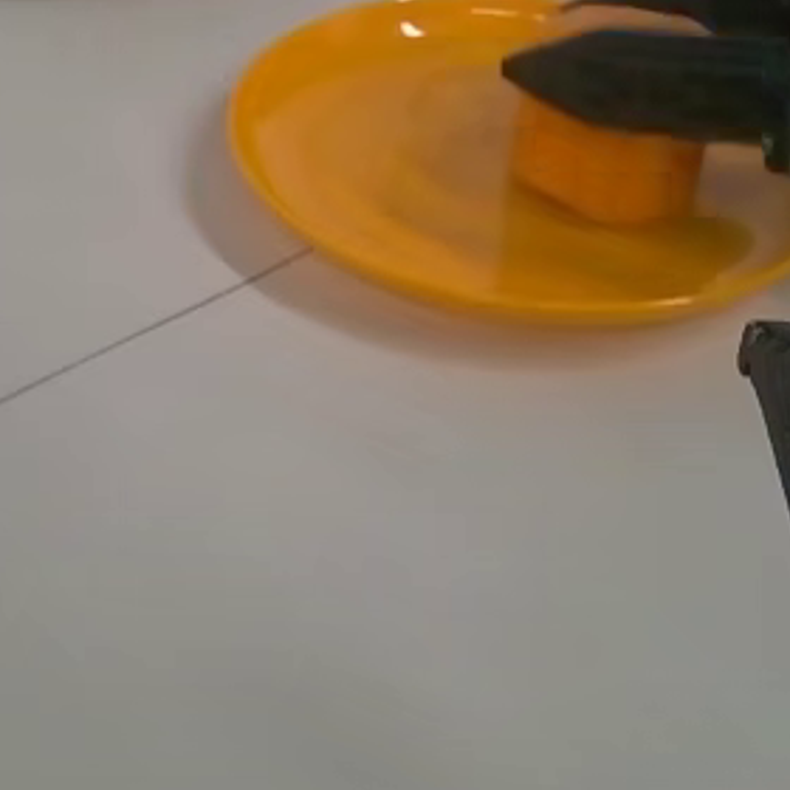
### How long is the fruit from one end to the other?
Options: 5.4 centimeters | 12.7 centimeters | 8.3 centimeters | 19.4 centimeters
5.4 centimeters

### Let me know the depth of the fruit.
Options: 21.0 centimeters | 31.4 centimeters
31.4 centimeters

